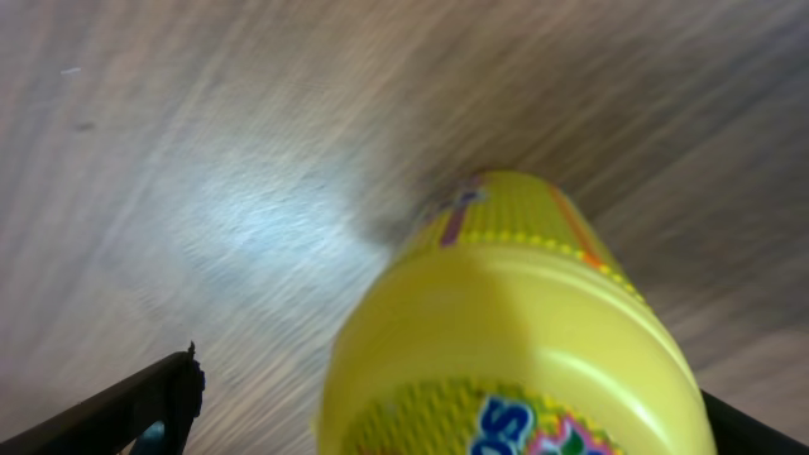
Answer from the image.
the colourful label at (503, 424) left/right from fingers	right by 0.013 metres
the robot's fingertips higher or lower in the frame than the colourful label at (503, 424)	higher
